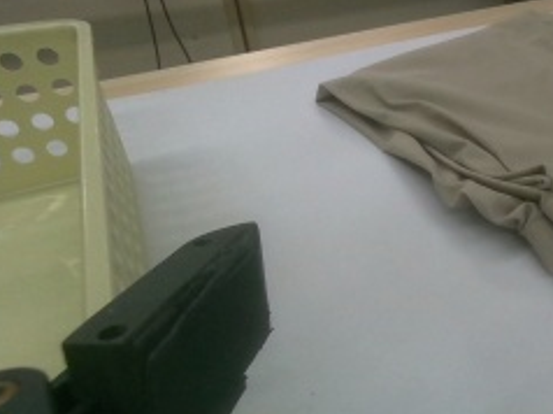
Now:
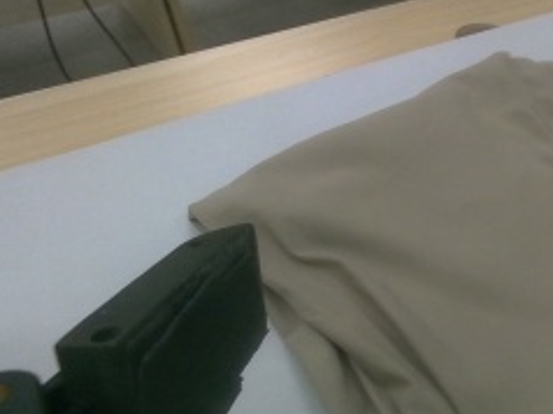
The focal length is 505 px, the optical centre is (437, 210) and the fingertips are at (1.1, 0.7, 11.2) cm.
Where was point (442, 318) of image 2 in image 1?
[487, 126]
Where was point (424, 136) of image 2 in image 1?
[473, 51]
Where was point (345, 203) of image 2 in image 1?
[421, 77]
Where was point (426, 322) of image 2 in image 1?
[476, 126]
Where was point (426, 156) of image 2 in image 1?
[475, 61]
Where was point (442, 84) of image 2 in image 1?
[485, 29]
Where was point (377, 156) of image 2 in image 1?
[441, 60]
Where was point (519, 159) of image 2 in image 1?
[540, 63]
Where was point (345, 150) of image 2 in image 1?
[418, 59]
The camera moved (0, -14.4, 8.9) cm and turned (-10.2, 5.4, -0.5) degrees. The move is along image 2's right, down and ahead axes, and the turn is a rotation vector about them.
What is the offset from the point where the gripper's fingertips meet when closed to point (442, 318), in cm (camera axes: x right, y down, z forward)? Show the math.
In image 1: (487, 126)
Lens distortion: small
Without the rotation = (487, 126) rotated by (10.2, -5.4, 0.5) degrees = (442, 31)
Disparity in y = 31 - 318 = -287 px
Pixels from centre = 31 - 210 = -179 px
Depth = (focal length · move down - pixels from centre · move ahead) / disparity = (505 · (-14.4) - (-179) · 8.9) / (-287) = (-7272 - (-1593.1)) / (-287) = -5678.9 / (-287) = 19.8 cm
Right of the camera = (x - centre x) · depth / focal length = (442 - 437) · 19.8 / 505 = 0.2 cm
Down from the camera = (y - centre y) · depth / focal length = (318 - 210) · 19.8 / 505 = 4.2 cm
From the fingertips = (right, down, depth) - fingertips = (0.2, 4.2, 19.8) - (1.1, 0.7, 11.2) = (-0.9, 3.5, 8.6) cm
Between the fingers? no
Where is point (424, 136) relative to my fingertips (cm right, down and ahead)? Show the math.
In image 1: (473, 51)
Lens distortion: small
Without the rotation = (473, 51) rotated by (10.2, -5.4, 0.5) degrees = (428, -54)
Disparity in y = -54 - 136 = -190 px
Pixels from centre = -54 - 210 = -264 px
Depth = (focal length · move down - pixels from centre · move ahead) / disparity = (505 · (-14.4) - (-264) · 8.9) / (-190) = (-7272 - (-2349.6)) / (-190) = -4922.4 / (-190) = 25.9 cm
Right of the camera = (x - centre x) · depth / focal length = (424 - 437) · 25.9 / 505 = -0.7 cm
Down from the camera = (y - centre y) · depth / focal length = (136 - 210) · 25.9 / 505 = -3.8 cm
From the fingertips = (right, down, depth) - fingertips = (-0.7, -3.8, 25.9) - (1.1, 0.7, 11.2) = (-1.8, -4.5, 14.7) cm
Between the fingers? no
